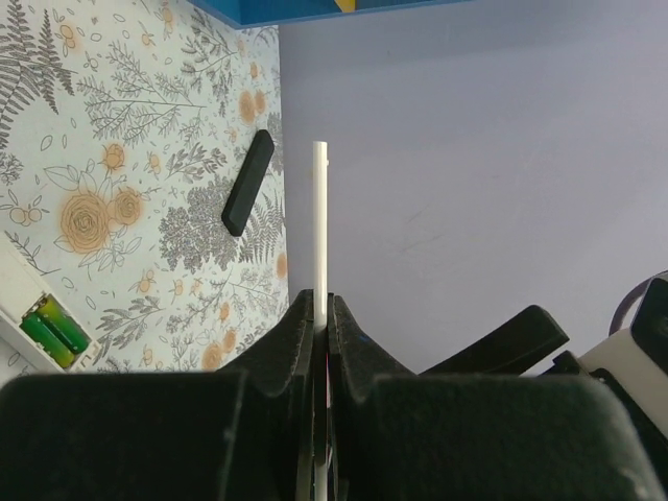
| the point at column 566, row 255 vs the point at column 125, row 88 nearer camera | point at column 125, row 88 |
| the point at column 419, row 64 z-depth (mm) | 589 |
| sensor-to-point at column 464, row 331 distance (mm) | 652 |
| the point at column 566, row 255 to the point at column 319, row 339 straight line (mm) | 585 |
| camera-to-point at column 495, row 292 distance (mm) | 625 |
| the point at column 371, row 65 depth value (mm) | 608 |
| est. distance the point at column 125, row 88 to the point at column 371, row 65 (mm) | 400 |
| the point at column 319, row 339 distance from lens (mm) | 113 |
